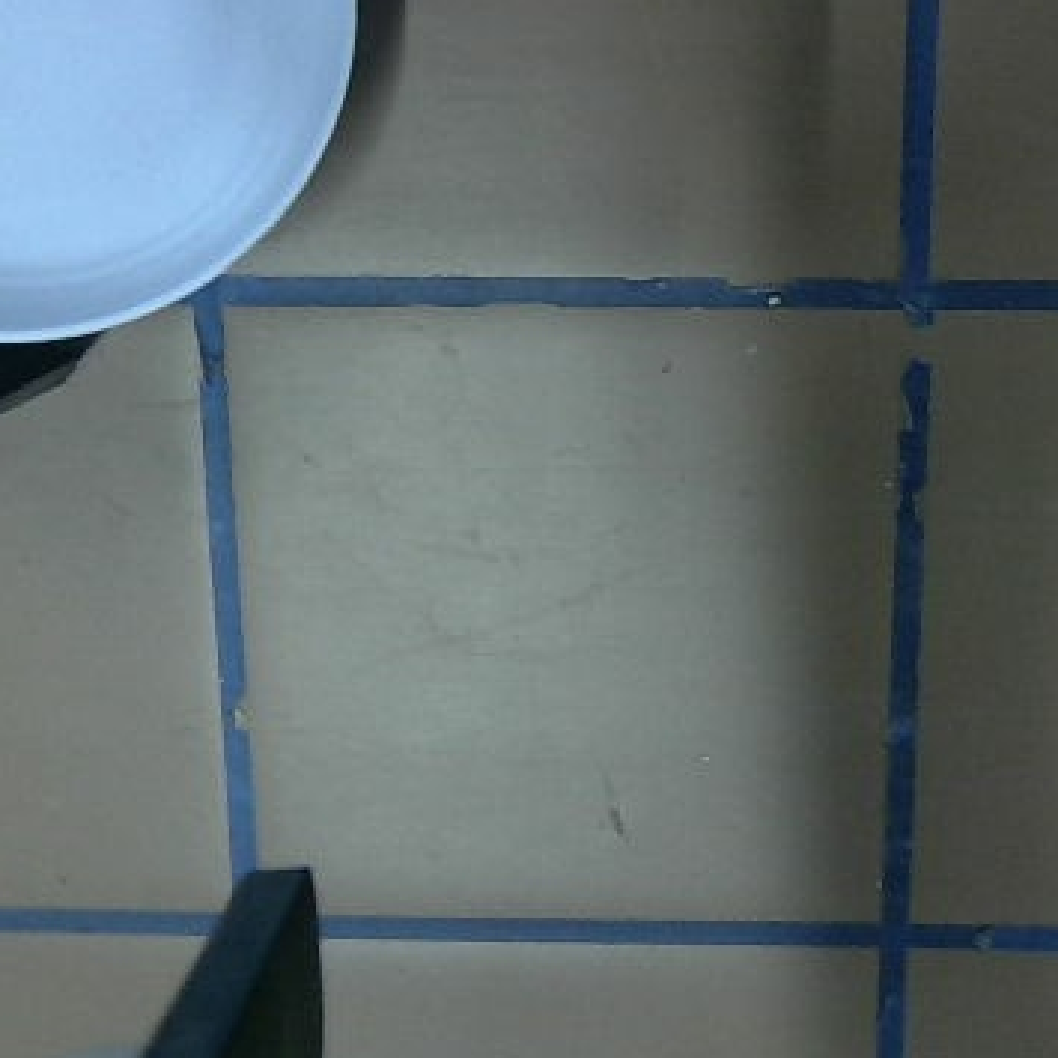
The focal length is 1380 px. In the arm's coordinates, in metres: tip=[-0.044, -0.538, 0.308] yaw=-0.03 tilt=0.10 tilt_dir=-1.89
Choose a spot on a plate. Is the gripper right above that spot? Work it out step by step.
Plate: at (7, 1)
Where the gripper would land: (686, 383)
Offset right in the picture ≈ -0.211 m
Offset up in the picture ≈ 0.125 m
Picture right, in the arm's axes = (cos(yaw), sin(yaw)) = (cos(-0.03), sin(-0.03)) = (1.000, -0.030)
Picture up, in the arm's axes = (-sin(yaw), cos(yaw)) = (0.030, 1.000)
Move = offset right * picture right + offset up * picture up = -0.211 * (1.000, -0.030) + 0.125 * (0.030, 1.000) = (-0.207, 0.131) m
Goal = tip + move = (-0.044, -0.538) + (-0.207, 0.131) = (-0.251, -0.407) m
Length of the move = sqrt((-0.207)^2 + 0.131^2) = 0.245 m
Lined up (within 0.02 m)? 0.245 >= 0.02, so no
